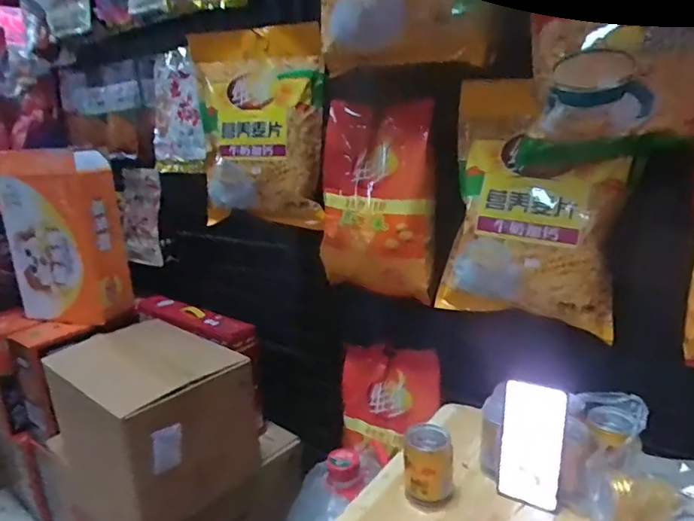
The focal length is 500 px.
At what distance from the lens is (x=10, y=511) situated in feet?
5.030

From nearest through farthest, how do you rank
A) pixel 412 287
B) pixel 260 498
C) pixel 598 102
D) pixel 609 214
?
pixel 598 102, pixel 609 214, pixel 412 287, pixel 260 498

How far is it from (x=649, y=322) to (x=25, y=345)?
4.545ft

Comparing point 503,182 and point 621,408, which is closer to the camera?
point 621,408

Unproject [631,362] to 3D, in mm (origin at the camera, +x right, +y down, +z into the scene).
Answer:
(430, 154, 749)

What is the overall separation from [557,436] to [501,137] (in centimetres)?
45.4

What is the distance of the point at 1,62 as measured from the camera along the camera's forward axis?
5.715ft

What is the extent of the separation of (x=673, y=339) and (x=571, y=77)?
39.7 cm

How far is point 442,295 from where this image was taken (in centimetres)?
87.1

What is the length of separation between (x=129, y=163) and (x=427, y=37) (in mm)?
837

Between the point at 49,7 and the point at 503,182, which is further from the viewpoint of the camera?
the point at 49,7

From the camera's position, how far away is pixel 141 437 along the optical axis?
2.764 feet

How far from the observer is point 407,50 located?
76.6cm

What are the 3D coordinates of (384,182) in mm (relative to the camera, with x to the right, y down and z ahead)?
(67, -139, 886)

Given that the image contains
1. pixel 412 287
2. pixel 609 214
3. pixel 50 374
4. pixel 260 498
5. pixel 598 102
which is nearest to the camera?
pixel 598 102

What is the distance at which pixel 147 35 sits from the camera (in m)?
1.160

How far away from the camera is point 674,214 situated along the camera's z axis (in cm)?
68.8

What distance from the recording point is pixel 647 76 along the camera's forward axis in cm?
60.7

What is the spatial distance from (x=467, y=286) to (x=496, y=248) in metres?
0.088

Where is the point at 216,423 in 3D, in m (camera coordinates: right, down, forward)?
(-0.243, 0.304, 0.925)

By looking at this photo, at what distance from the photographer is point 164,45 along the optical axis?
3.651ft

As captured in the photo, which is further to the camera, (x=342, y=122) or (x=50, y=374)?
(x=50, y=374)

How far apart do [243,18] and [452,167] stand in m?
0.534
